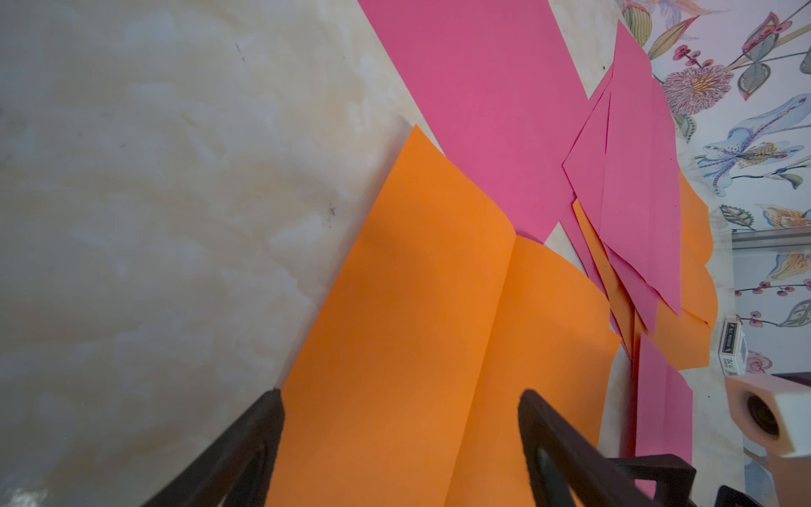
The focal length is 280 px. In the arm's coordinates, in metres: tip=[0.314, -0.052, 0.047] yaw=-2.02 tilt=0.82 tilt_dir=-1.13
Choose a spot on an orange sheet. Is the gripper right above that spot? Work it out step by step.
Orange sheet: at (550, 333)
Going straight down, the gripper lands at: (358, 381)
Gap right in the picture ≈ 0.133 m
Gap up in the picture ≈ 0.010 m
Picture right, in the arm's axes = (cos(yaw), sin(yaw)) = (cos(-2.02), sin(-2.02)) = (-0.434, -0.901)
Picture up, in the arm's axes = (-sin(yaw), cos(yaw)) = (0.901, -0.434)
Move = gap right × picture right + gap up × picture up = 0.133 × (-0.434, -0.901) + 0.010 × (0.901, -0.434) = (-0.049, -0.124) m
Goal = tip + move = (0.314, -0.052) + (-0.049, -0.124) = (0.265, -0.176) m
Length of the move = √((-0.049)² + (-0.124)²) = 0.133 m
Lined up (within 0.02 m)? 0.133 ≥ 0.02, so no
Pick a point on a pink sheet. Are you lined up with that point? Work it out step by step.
Pink sheet: at (480, 57)
Going straight down, the gripper lands at: (358, 381)
Gap right in the picture ≈ 0.088 m
Gap up in the picture ≈ 0.186 m
Picture right, in the arm's axes = (cos(yaw), sin(yaw)) = (cos(-2.02), sin(-2.02)) = (-0.434, -0.901)
Picture up, in the arm's axes = (-sin(yaw), cos(yaw)) = (0.901, -0.434)
Move = gap right × picture right + gap up × picture up = 0.088 × (-0.434, -0.901) + 0.186 × (0.901, -0.434) = (0.129, -0.160) m
Goal = tip + move = (0.314, -0.052) + (0.129, -0.160) = (0.443, -0.212) m
Length of the move = √(0.129² + (-0.160)²) = 0.206 m
Lined up (within 0.02 m)? 0.206 ≥ 0.02, so no
